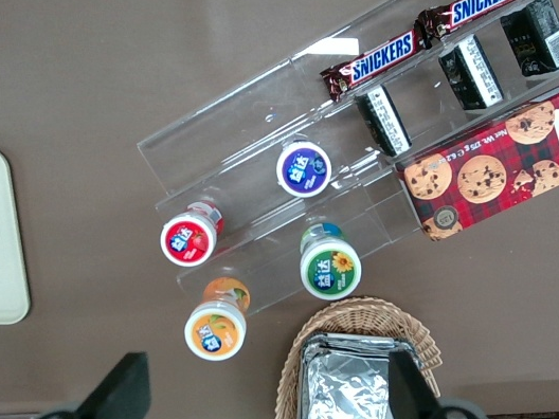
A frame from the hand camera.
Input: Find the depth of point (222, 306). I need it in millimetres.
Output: 400 millimeters
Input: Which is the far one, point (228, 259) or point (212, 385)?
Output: point (212, 385)
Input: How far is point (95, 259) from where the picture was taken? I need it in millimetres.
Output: 619 millimeters
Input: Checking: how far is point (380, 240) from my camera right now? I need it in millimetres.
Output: 506 millimeters
